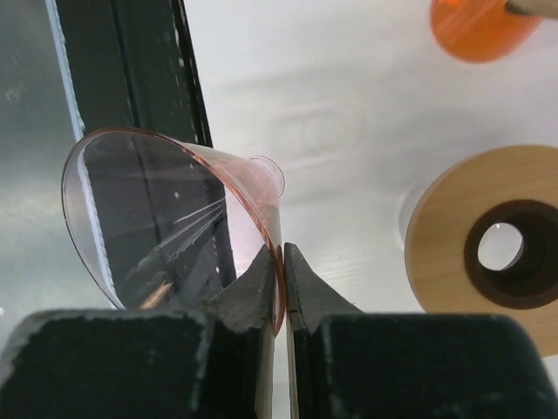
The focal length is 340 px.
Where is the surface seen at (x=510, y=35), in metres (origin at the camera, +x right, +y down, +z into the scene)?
(0.182, -0.141, 0.269)

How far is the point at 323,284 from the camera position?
0.318 ft

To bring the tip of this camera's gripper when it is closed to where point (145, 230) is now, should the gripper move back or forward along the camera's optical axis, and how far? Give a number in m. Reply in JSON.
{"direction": "forward", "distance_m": 0.041}

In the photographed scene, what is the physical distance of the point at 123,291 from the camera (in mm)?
185

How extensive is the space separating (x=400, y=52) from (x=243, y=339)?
343 millimetres

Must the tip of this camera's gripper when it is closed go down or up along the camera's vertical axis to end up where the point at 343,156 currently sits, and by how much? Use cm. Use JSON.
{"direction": "up", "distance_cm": 7.1}

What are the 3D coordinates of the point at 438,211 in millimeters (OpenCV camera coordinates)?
(86, 0, 188)

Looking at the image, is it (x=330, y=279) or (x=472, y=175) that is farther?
(x=330, y=279)

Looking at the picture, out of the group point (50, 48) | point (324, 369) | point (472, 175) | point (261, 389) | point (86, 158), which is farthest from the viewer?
point (50, 48)

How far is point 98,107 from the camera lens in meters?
0.348

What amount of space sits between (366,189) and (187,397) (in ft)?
1.052

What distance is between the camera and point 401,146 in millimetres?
328

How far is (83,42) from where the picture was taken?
34.4 cm

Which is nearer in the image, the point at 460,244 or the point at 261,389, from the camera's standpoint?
the point at 261,389

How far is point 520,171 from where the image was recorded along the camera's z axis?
0.601ft

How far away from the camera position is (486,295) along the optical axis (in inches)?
7.47

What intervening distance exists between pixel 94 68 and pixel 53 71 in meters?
0.048

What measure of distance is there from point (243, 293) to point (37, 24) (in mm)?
417

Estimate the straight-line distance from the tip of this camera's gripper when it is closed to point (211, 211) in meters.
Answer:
0.077

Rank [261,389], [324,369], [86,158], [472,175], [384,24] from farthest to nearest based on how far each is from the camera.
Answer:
[384,24] > [472,175] > [86,158] > [261,389] > [324,369]

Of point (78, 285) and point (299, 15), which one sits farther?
point (78, 285)

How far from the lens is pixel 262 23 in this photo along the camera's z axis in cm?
33.0

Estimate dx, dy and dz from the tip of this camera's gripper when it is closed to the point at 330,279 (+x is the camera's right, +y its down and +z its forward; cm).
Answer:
(5.0, 5.2, 19.7)

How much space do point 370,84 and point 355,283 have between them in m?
0.195

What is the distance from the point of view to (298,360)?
0.050m

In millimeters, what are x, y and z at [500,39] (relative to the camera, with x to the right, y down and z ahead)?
(176, -139, 273)

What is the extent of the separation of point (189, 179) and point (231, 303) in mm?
123
